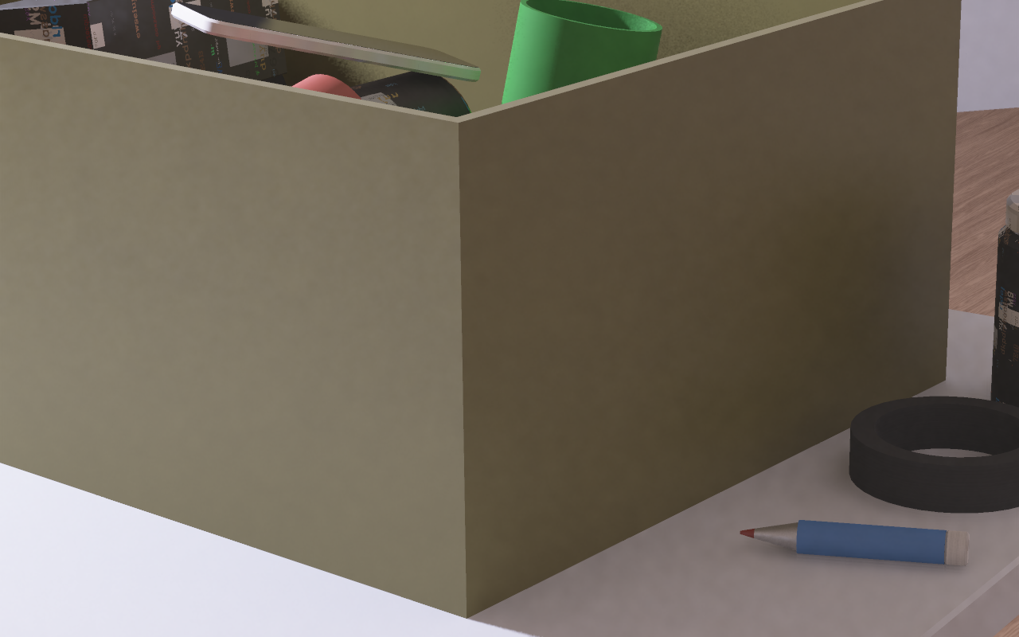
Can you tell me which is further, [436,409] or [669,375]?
[669,375]

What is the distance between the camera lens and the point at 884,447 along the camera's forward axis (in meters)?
1.288

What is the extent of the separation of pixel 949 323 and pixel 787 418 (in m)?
0.247

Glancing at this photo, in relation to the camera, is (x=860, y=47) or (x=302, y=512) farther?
(x=860, y=47)

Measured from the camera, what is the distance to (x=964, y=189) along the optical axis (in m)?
4.418

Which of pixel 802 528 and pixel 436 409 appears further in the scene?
pixel 802 528

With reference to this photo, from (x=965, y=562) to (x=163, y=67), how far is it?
422mm

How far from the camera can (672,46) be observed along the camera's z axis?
4.955 ft

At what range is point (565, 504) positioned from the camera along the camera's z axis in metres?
1.203

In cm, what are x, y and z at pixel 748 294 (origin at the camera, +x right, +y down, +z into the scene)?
(11.5, -1.2, 128.7)

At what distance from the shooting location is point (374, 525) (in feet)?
3.888

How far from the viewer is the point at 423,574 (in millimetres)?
1172

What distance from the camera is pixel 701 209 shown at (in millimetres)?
1243

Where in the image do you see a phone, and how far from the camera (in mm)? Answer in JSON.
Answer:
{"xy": [324, 41], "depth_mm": 1419}

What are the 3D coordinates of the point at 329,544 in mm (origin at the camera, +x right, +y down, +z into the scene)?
(-81, 101, 1207)

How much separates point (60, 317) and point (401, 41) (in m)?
0.417

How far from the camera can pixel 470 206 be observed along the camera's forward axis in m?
1.111

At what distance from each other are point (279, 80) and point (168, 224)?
1.496 feet
